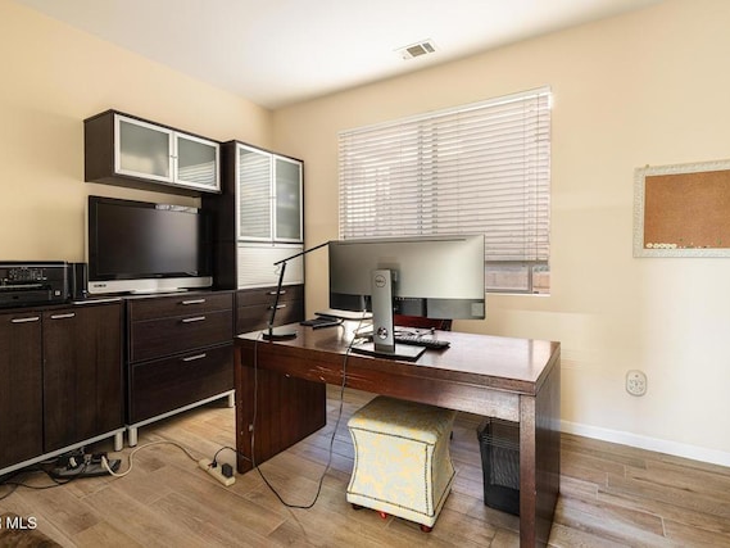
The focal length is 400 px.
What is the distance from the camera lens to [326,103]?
3.72 meters

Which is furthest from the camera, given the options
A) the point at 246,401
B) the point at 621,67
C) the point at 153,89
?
the point at 153,89

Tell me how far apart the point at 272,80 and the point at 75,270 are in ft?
7.06

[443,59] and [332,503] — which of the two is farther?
[443,59]

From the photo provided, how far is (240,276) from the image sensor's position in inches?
124

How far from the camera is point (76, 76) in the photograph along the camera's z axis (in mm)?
2586

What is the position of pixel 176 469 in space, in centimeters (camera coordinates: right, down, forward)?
(-104, 108, 219)

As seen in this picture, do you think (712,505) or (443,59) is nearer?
(712,505)

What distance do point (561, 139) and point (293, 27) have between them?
1.93m

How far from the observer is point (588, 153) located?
8.59ft

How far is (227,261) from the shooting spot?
317cm

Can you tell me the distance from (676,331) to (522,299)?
2.85 ft

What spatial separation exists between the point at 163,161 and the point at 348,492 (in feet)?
7.98

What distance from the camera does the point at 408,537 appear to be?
1678 millimetres

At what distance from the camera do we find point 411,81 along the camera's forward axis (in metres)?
3.28

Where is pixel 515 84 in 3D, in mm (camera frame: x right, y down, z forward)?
(1054, -1338, 2846)

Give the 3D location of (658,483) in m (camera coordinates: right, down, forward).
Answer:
(1.52, 1.08, 2.10)

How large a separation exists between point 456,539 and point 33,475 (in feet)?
7.18

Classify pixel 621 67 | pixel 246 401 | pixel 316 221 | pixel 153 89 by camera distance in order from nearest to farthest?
pixel 246 401 < pixel 621 67 < pixel 153 89 < pixel 316 221

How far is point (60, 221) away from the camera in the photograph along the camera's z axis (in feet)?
8.31

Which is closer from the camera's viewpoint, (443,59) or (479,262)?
(479,262)

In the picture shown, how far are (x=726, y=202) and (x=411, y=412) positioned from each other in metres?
2.10

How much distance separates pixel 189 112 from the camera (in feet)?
10.8
